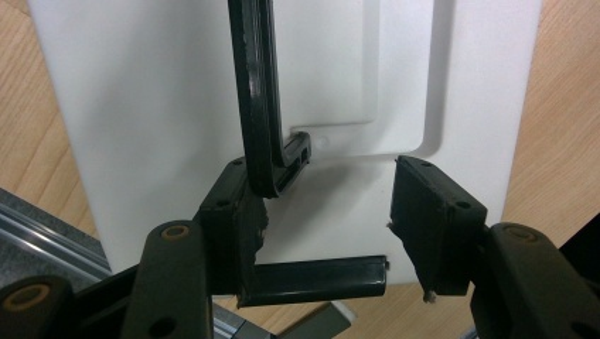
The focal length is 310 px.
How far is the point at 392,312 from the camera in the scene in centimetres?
17.9

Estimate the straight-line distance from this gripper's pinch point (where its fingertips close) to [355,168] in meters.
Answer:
0.022

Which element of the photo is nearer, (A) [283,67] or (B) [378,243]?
(A) [283,67]

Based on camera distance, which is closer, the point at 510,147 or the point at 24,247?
the point at 510,147

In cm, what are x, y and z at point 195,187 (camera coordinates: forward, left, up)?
(12.6, 4.2, -0.7)

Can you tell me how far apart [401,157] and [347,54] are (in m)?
0.045

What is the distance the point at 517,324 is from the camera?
53 millimetres

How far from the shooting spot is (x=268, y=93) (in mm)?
64

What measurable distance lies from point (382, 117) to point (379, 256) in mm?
63

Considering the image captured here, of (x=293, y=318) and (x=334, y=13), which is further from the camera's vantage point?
(x=293, y=318)

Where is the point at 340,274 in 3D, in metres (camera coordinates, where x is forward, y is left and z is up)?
(0.137, -0.019, -0.048)

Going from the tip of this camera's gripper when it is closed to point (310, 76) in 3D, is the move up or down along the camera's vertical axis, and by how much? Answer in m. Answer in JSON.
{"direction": "up", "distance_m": 0.042}

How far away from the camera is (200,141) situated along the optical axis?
12.0cm

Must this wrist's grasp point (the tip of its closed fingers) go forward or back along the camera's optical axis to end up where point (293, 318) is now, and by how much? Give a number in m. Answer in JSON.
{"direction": "forward", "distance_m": 0.063}

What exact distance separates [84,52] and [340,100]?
3.72 inches

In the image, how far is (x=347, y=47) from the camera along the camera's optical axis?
0.114m

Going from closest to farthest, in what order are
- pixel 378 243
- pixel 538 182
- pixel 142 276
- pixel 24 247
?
pixel 142 276, pixel 378 243, pixel 538 182, pixel 24 247

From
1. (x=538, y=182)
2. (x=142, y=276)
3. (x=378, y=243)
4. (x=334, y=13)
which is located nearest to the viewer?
(x=142, y=276)

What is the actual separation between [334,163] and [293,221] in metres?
0.031

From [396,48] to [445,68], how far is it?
0.067 feet

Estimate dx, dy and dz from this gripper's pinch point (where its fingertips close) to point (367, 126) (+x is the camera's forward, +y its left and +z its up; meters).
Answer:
(0.012, -0.017, 0.024)

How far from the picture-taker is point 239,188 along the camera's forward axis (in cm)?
8.0

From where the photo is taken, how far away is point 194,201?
0.128m

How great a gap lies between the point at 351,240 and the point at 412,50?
0.273 feet

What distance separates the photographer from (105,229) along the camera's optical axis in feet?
0.419

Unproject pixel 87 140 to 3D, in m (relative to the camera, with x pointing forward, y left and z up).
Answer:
(0.117, 0.081, 0.011)

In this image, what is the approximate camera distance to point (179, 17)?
0.351ft
